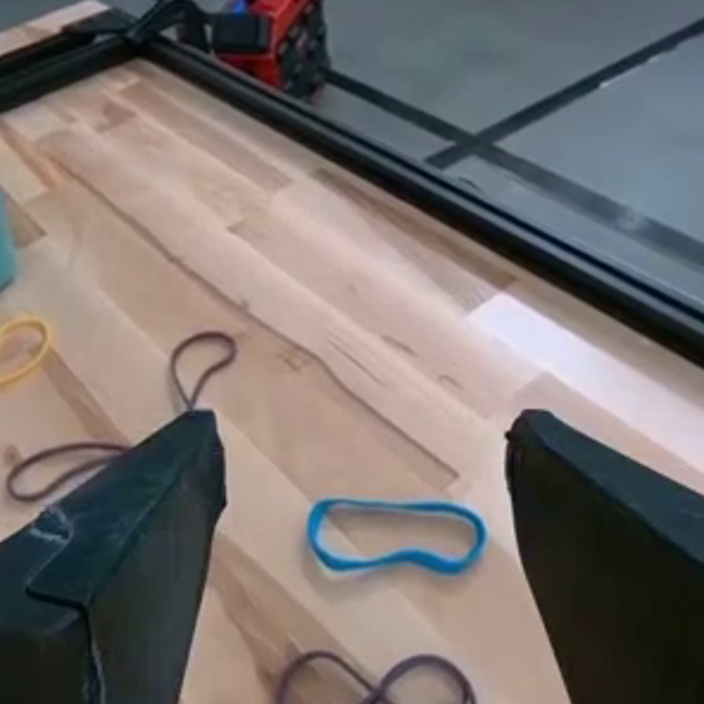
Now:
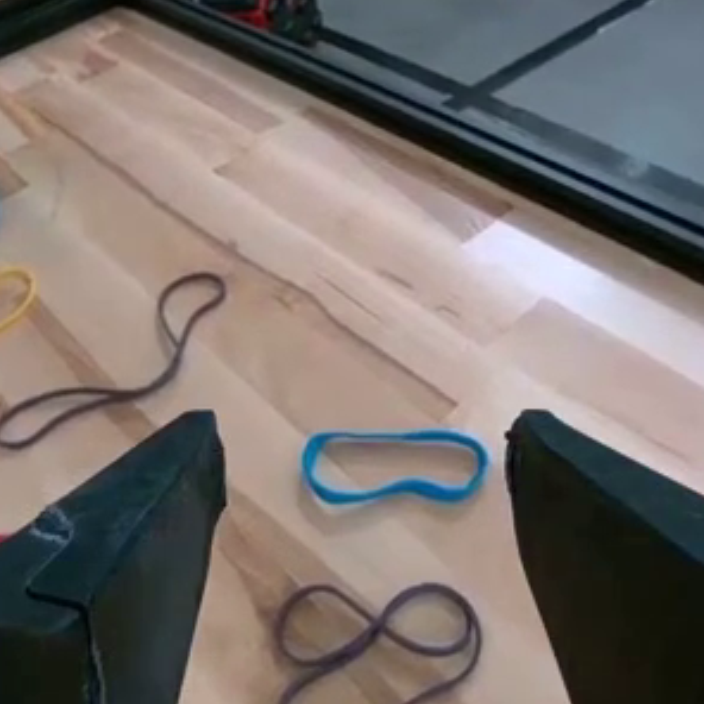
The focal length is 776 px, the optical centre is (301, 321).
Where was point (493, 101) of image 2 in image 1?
[496, 150]
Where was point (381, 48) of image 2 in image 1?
[388, 94]
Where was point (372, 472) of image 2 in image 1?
[374, 540]
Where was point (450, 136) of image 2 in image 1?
[454, 206]
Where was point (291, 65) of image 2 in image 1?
[303, 127]
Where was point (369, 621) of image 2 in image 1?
[369, 690]
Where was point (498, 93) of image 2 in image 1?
[501, 143]
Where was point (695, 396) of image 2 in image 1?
[687, 476]
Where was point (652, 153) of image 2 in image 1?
[649, 207]
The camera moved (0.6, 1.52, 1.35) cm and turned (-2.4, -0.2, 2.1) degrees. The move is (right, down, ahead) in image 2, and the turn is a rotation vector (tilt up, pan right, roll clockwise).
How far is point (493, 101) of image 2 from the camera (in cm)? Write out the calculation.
In image 1: (496, 150)
Lens distortion: small
With the camera's turn undone = (496, 150) rotated by (2.4, 0.2, -2.1) degrees = (494, 108)
Shift in y = 108 - 101 = 7 px, too small to triangulate
Depth by eye ≈ 211.7 cm
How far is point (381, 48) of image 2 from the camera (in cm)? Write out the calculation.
In image 1: (388, 94)
Lens distortion: small
With the camera's turn undone = (388, 94) rotated by (2.4, 0.2, -2.1) degrees = (383, 55)
Shift in y = 55 - 48 = 7 px, too small to triangulate
Depth by eye ≈ 242.4 cm
